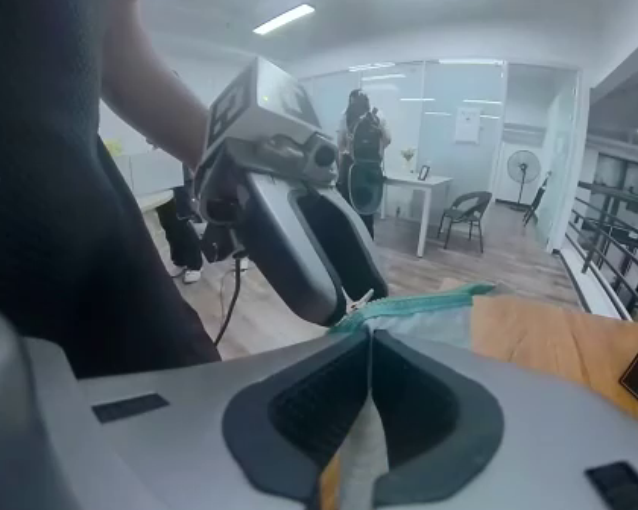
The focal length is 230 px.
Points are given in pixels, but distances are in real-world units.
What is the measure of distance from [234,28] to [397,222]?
13.539 ft

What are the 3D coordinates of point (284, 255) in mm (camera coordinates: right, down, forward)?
(-18, 1, 122)

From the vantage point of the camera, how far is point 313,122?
6.69 inches

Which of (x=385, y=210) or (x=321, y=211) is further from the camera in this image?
(x=385, y=210)

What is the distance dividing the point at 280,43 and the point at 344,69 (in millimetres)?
1553

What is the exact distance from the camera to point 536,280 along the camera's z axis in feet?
5.19

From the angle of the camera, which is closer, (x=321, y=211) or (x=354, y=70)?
(x=321, y=211)

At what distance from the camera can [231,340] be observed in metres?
1.32

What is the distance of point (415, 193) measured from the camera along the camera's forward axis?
279.8cm

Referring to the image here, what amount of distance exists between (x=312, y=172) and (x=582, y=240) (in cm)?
352.4

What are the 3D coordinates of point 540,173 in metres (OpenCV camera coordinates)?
(3.454, -1.204, 2.418)

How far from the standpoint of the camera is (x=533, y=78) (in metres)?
1.66

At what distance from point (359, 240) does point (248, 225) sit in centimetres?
7.5

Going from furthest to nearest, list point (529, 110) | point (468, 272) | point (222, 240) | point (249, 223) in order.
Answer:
1. point (529, 110)
2. point (468, 272)
3. point (222, 240)
4. point (249, 223)

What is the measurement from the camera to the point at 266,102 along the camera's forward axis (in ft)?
0.42

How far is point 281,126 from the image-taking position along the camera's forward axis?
14.7 centimetres

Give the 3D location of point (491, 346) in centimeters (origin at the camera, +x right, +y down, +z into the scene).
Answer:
(24.7, 14.9, 27.7)

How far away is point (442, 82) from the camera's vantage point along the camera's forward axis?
2.15 metres

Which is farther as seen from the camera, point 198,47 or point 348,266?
point 198,47

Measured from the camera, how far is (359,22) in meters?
2.41

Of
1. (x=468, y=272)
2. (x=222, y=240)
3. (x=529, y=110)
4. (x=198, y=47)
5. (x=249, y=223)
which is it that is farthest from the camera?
(x=198, y=47)

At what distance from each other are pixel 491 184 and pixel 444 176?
0.67m

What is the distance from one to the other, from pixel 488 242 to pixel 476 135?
1.38 metres
